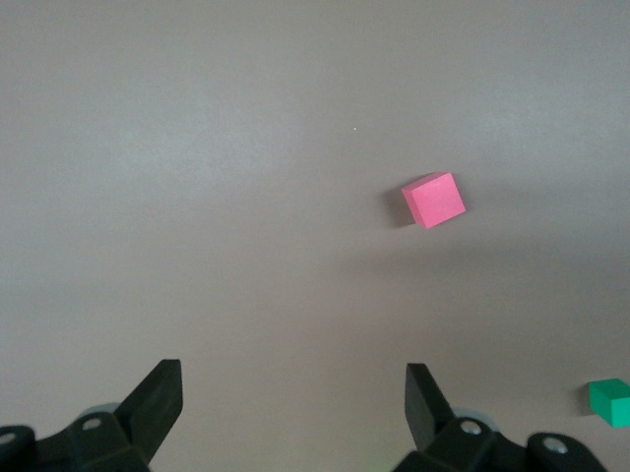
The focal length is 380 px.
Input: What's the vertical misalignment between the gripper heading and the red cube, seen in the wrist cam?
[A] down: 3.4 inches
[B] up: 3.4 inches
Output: B
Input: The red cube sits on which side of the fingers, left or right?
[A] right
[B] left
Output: A
